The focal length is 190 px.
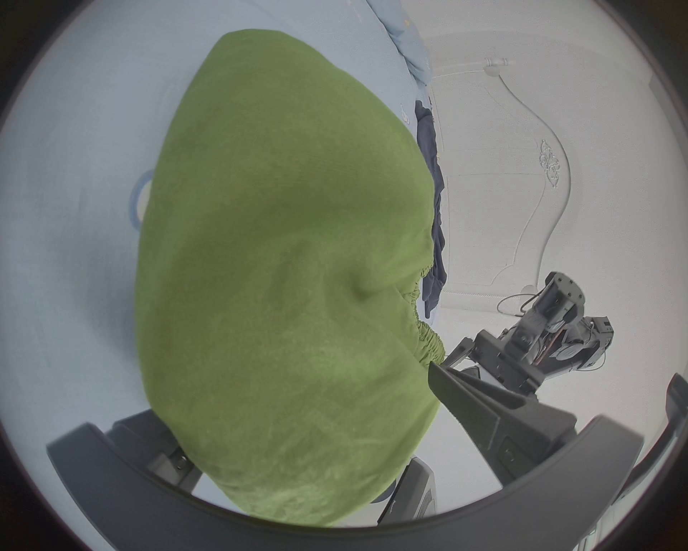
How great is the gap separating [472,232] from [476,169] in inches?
11.71

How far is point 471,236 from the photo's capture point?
2.348 feet

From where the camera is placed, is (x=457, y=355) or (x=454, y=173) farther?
(x=454, y=173)

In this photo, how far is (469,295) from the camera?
73.9cm

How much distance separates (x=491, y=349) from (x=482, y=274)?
66.9cm

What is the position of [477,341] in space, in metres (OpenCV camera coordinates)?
(0.179, 0.089, 0.209)

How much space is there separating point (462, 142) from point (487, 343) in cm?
95.1

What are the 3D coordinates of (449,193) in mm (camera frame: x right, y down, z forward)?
(491, -381, 748)

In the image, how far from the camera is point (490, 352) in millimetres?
192

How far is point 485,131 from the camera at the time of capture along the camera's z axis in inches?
23.75

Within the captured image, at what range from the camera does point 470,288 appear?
28.93 inches

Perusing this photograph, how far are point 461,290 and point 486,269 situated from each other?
0.147m

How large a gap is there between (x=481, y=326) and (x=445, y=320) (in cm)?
16.9

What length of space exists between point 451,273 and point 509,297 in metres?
0.284

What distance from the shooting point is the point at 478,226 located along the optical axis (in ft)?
2.278

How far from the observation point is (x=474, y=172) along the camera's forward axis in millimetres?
671

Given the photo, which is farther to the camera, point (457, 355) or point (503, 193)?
point (503, 193)

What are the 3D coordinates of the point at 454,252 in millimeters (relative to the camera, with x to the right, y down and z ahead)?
(500, -106, 765)

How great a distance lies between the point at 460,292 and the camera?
0.761 meters
